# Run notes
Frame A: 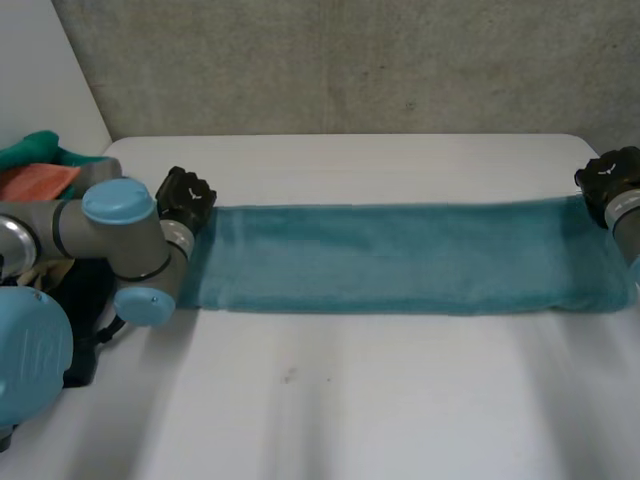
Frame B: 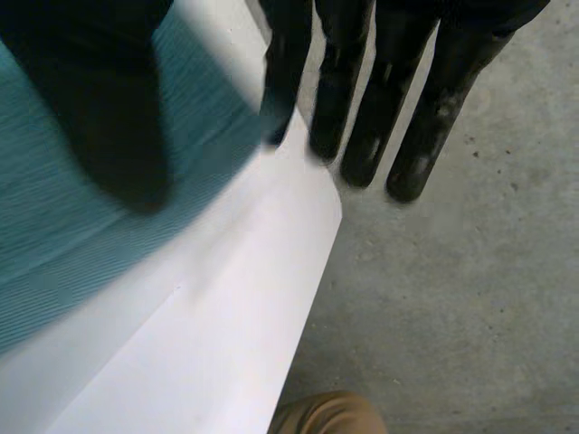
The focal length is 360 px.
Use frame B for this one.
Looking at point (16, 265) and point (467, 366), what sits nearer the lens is point (16, 265).
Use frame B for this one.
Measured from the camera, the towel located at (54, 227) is 166 millimetres away.
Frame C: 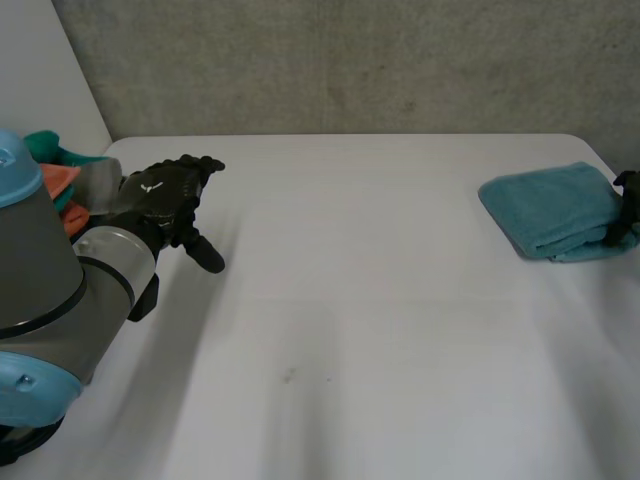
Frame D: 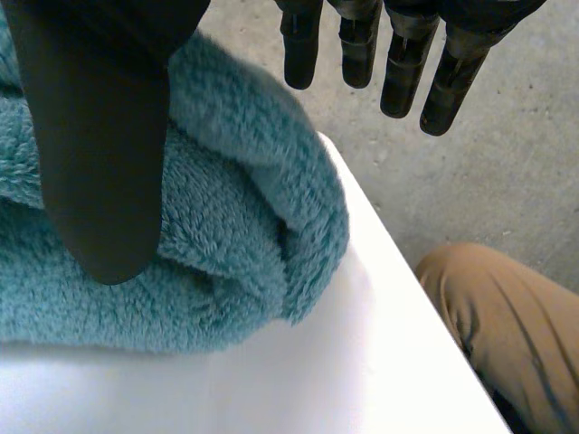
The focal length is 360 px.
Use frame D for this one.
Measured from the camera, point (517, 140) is 585 millimetres away.
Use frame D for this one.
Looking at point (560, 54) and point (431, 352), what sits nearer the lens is point (431, 352).
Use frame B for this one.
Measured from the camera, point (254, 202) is 336 millimetres away.
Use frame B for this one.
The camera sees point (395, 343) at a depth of 704 millimetres.
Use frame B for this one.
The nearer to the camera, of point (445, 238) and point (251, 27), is point (251, 27).
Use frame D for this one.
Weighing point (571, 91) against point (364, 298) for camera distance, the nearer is point (364, 298).
